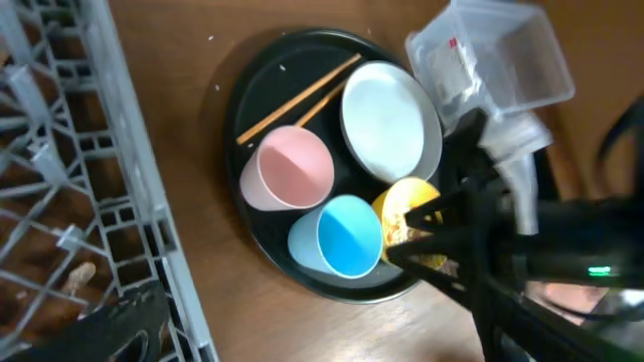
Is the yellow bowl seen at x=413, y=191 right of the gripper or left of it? right
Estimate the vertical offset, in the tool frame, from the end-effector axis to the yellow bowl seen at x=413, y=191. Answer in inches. down 5.1 in
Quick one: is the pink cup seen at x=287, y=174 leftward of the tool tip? yes
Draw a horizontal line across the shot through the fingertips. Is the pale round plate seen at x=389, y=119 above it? yes
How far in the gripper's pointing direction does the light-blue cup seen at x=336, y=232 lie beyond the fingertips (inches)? approx. 9.1 in
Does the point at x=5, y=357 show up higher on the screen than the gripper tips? no
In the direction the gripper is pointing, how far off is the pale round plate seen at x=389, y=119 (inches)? approx. 16.1 in
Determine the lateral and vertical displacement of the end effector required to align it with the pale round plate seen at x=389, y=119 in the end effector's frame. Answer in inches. right 3.9 in, down 2.3 in
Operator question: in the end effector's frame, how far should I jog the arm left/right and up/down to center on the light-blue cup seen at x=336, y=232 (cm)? right 1.5 cm, down 13.9 cm
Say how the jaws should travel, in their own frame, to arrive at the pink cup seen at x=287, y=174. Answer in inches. left 1.5 in, down 2.9 in, forward 9.5 in
